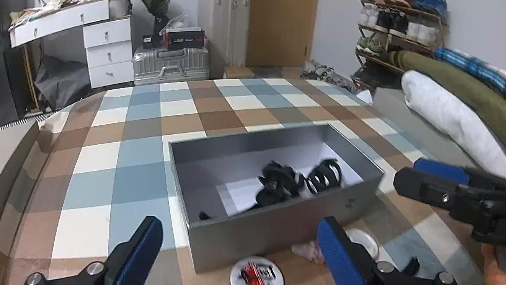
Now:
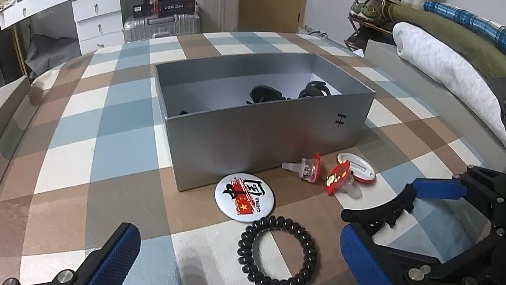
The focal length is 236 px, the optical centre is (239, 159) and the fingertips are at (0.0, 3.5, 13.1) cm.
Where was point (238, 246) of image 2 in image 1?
out of view
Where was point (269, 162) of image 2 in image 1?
[280, 246]
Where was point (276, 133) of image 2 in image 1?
[288, 225]
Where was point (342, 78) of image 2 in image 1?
[353, 153]
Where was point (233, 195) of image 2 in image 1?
[246, 280]
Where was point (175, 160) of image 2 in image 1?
[192, 246]
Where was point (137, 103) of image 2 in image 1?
[150, 167]
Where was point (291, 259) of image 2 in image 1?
out of view
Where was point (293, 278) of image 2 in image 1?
out of view
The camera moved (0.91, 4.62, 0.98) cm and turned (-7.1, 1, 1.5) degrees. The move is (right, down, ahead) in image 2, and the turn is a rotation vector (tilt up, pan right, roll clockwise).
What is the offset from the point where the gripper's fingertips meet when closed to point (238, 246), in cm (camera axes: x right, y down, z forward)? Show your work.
Match in image 1: out of view, so can't triangulate
Depth by eye ~ 14.2 cm
Right of the camera ~ -0.1 cm
Down from the camera ~ 5.5 cm
Offset = (right, down, depth) - fingertips = (-0.1, 5.5, 14.2) - (0.0, 3.5, 13.1) = (-0.1, 2.0, 1.1) cm
Would the fingertips close on that exact spot? no
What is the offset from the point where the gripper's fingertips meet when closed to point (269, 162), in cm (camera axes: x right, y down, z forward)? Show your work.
Match in image 1: (280, 246)
Lens distortion: too large to triangulate
Depth by eye ~ 18.7 cm
Right of the camera = (x - centre x) * depth / focal length = (269 - 239) * 18.7 / 236 = 2.4 cm
Down from the camera = (y - centre y) * depth / focal length = (162 - 159) * 18.7 / 236 = 0.2 cm
Offset = (right, down, depth) - fingertips = (2.4, 0.2, 18.7) - (0.0, 3.5, 13.1) = (2.4, -3.3, 5.6) cm
Would the fingertips close on that exact spot? no
